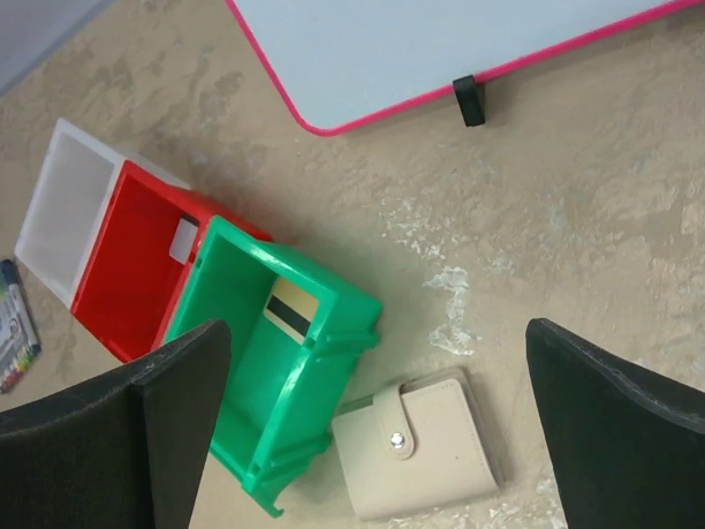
What's the range from the camera to the spot at pixel (493, 437)? Measure in cm.
30.9 centimeters.
Tell me the distance from the viewpoint to the spot at pixel (605, 395). Measure in cm.
9.4 centimeters.
Checking: how far is the spot at pixel (357, 251) from my camera right now? Measure in cm.
37.8 centimeters.
what depth is the spot at pixel (295, 395) at
Measure in cm.
30.2 centimeters.
I want to know how far the spot at pixel (295, 395) is from the spot at pixel (605, 395). Measure in cm.
23.0 centimeters.
